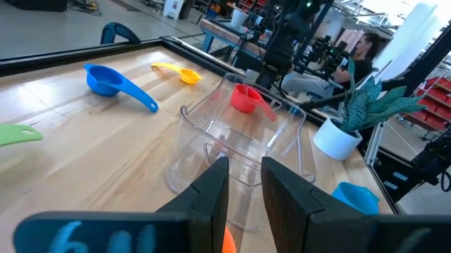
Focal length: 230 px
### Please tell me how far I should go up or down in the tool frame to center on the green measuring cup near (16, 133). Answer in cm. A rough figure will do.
down by 3 centimeters

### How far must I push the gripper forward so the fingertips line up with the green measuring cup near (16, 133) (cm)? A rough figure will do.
~12 centimeters

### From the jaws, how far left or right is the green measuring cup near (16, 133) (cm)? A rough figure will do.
left by 23 centimeters

